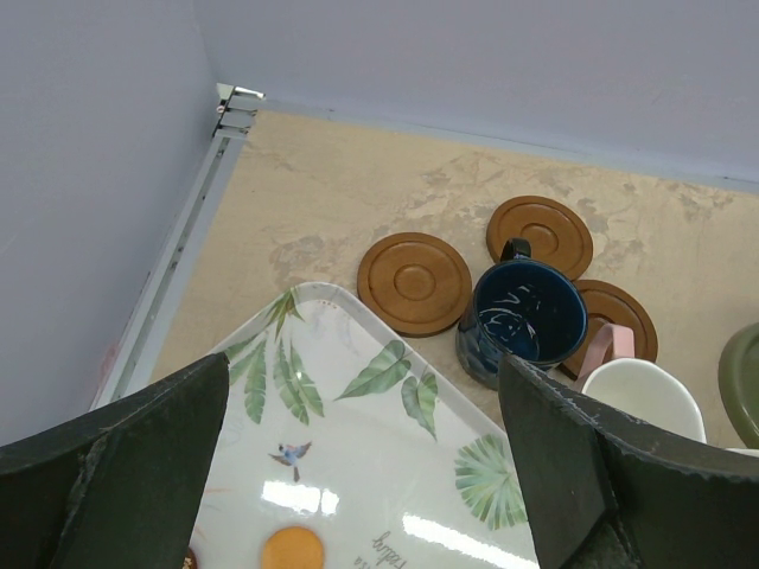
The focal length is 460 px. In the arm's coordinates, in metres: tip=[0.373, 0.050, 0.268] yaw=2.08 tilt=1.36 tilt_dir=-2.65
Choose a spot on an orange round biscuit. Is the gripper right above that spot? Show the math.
Orange round biscuit: pixel (293, 548)
Spot straight below the gripper: (353, 473)
Error right in the image: about -0.042 m
Error up in the image: about -0.051 m
Image right, in the arm's axes = (cos(yaw), sin(yaw)) = (cos(2.08), sin(2.08)) = (-0.487, 0.873)
Image up, in the arm's axes = (-sin(yaw), cos(yaw)) = (-0.873, -0.487)
Move = error right * image right + error up * image up = -0.042 * (-0.487, 0.873) + (-0.051) * (-0.873, -0.487) = (0.065, -0.012) m
Goal = tip + move = (0.373, 0.050) + (0.065, -0.012) = (0.438, 0.038) m
Length of the move = sqrt(0.065^2 + (-0.012)^2) = 0.066 m
Lined up (within 0.02 m)? 0.066 >= 0.02, so no
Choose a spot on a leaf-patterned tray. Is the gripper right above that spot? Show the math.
Leaf-patterned tray: pixel (349, 441)
Spot straight below the gripper: (353, 473)
Error right in the image: about -0.004 m
Error up in the image: about 0.025 m
Image right, in the arm's axes = (cos(yaw), sin(yaw)) = (cos(2.08), sin(2.08)) = (-0.487, 0.873)
Image up, in the arm's axes = (-sin(yaw), cos(yaw)) = (-0.873, -0.487)
Move = error right * image right + error up * image up = -0.004 * (-0.487, 0.873) + 0.025 * (-0.873, -0.487) = (-0.020, -0.016) m
Goal = tip + move = (0.373, 0.050) + (-0.020, -0.016) = (0.353, 0.034) m
Length of the move = sqrt((-0.020)^2 + (-0.016)^2) = 0.026 m
Lined up (within 0.02 m)? 0.026 >= 0.02, so no
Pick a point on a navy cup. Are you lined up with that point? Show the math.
Navy cup: pixel (525, 311)
Spot straight below the gripper: (353, 473)
Error right in the image: about 0.146 m
Error up in the image: about 0.130 m
Image right, in the arm's axes = (cos(yaw), sin(yaw)) = (cos(2.08), sin(2.08)) = (-0.487, 0.873)
Image up, in the arm's axes = (-sin(yaw), cos(yaw)) = (-0.873, -0.487)
Move = error right * image right + error up * image up = 0.146 * (-0.487, 0.873) + 0.130 * (-0.873, -0.487) = (-0.185, 0.064) m
Goal = tip + move = (0.373, 0.050) + (-0.185, 0.064) = (0.188, 0.114) m
Length of the move = sqrt((-0.185)^2 + 0.064^2) = 0.196 m
Lined up (within 0.02 m)? 0.196 >= 0.02, so no
